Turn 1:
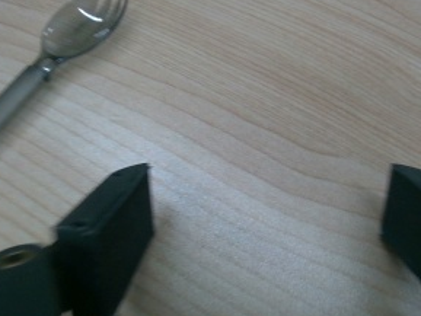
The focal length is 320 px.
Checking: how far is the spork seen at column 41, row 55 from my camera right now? 5.5 inches
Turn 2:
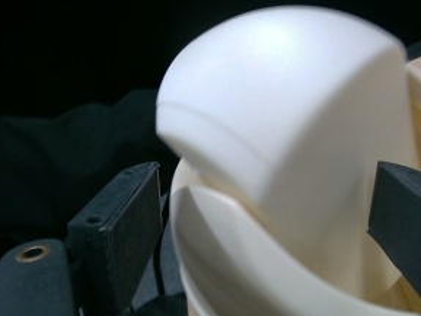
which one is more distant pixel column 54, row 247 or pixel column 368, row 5 pixel column 368, row 5
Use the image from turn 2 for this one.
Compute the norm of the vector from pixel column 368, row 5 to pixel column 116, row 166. 51.5 inches
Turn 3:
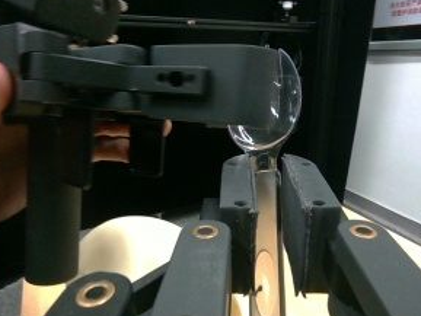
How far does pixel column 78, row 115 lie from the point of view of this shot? 5.5 inches
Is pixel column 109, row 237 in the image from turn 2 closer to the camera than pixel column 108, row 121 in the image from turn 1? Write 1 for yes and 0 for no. 1
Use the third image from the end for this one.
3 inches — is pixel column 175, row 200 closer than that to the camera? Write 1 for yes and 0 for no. 0
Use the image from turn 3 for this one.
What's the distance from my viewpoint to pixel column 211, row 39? 55.2 inches
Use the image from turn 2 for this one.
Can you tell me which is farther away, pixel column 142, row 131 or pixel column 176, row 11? pixel column 176, row 11
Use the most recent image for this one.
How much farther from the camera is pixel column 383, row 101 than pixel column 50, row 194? 55.3 inches
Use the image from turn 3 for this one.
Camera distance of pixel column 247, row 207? 2.9 inches
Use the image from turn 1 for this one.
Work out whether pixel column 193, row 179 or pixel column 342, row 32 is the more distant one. pixel column 342, row 32
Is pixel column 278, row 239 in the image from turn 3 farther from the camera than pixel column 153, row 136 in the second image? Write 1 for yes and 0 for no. 0
